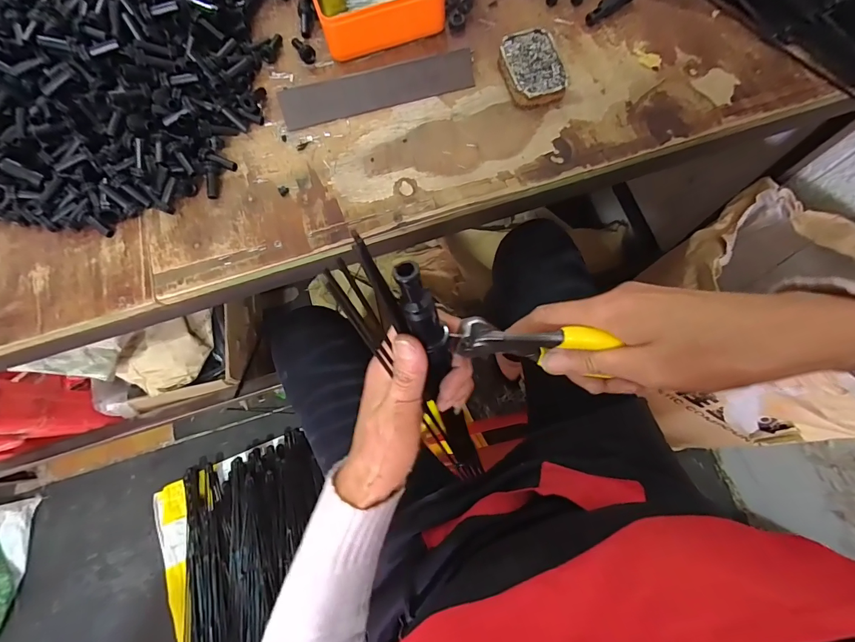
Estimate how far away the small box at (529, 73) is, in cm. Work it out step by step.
Endpoints: (519, 31), (544, 104)
Real span ≈ 8.6 cm
Span in the image = sqrt((544 - 519)^2 + (104 - 31)^2) = 77 px
Focal length ≈ 390 px
Distance from the camera = focal length * real span / span in the image = 390 * 8.6 / 77 = 43.6 cm
